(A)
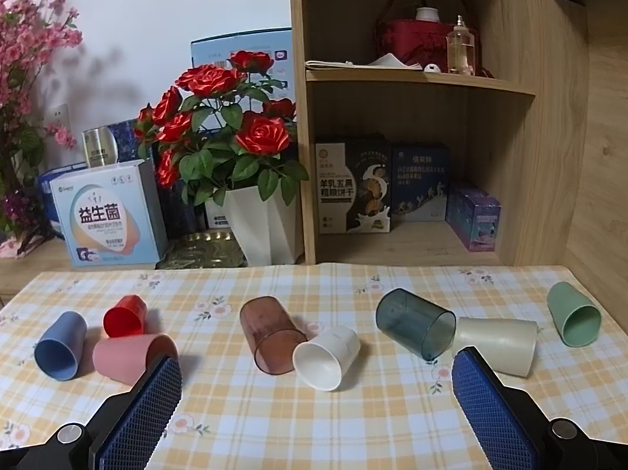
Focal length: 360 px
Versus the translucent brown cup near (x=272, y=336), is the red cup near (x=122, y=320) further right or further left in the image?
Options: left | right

left

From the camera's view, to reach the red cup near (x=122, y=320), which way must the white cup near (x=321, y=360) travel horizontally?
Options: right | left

left

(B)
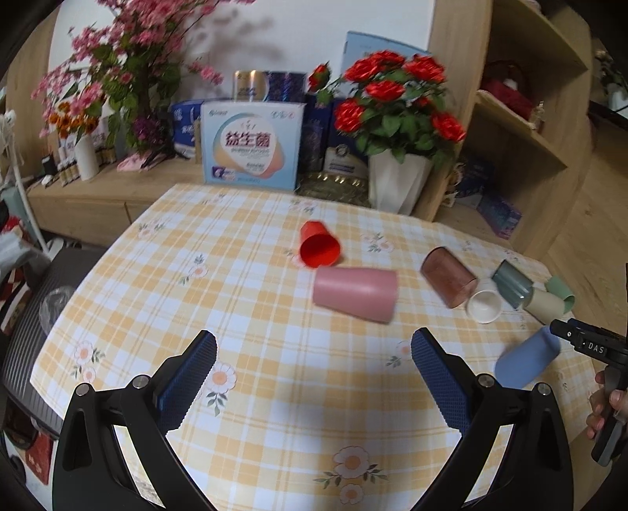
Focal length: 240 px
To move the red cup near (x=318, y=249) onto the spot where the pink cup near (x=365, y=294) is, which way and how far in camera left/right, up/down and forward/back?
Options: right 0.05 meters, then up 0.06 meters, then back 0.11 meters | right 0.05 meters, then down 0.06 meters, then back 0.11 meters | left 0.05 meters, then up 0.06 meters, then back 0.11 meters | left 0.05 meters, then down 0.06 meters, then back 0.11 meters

right 0.05 meters, then down 0.06 meters, then back 0.11 meters

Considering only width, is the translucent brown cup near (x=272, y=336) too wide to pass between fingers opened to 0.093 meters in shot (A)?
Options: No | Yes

No

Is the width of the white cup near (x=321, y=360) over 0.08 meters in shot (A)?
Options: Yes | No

No

